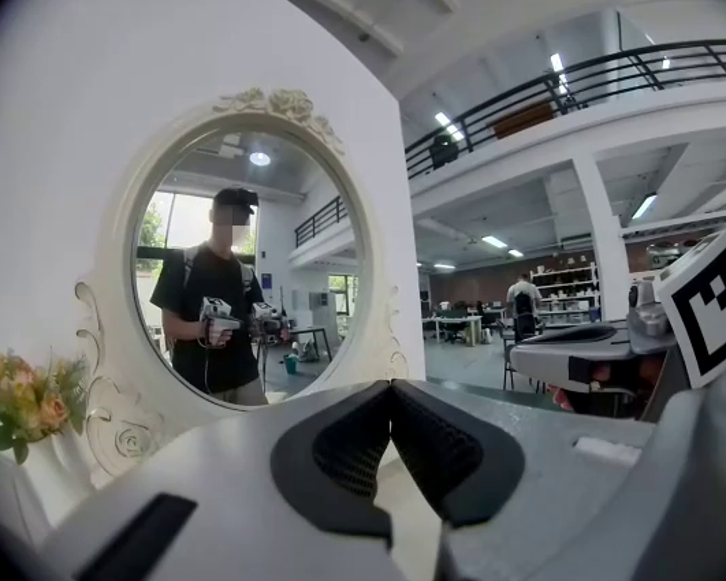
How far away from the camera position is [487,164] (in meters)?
1.86

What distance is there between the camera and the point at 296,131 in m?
0.38

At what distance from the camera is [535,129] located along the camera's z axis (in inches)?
52.01

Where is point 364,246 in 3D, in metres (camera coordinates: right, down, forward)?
(0.002, -0.106, 0.490)

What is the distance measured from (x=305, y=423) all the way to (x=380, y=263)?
453mm

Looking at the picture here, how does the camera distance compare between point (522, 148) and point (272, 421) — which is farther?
point (522, 148)

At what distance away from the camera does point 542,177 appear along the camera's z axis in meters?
1.56

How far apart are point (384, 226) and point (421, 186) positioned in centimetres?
255.3

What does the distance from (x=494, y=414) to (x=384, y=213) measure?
549 mm

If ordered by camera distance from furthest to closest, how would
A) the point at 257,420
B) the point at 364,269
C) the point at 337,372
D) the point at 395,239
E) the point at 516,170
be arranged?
1. the point at 516,170
2. the point at 395,239
3. the point at 364,269
4. the point at 337,372
5. the point at 257,420

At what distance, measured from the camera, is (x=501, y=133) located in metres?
1.83

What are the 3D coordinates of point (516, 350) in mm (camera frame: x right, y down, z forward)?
(126, 53, 142)

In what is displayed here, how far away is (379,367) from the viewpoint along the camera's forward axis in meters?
0.47

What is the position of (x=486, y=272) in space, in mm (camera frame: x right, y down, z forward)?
(3209, -434, 4789)

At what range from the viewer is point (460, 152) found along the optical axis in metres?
2.34

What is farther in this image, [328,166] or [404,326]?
[404,326]

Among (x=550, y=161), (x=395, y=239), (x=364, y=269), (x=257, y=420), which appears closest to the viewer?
(x=257, y=420)

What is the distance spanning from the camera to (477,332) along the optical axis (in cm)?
471.2

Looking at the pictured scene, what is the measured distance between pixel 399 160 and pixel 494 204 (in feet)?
9.55

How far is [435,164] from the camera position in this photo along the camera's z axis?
2716 millimetres

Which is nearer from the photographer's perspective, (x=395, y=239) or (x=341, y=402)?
(x=341, y=402)

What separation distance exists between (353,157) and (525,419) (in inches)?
22.47

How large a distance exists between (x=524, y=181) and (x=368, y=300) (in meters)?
2.48
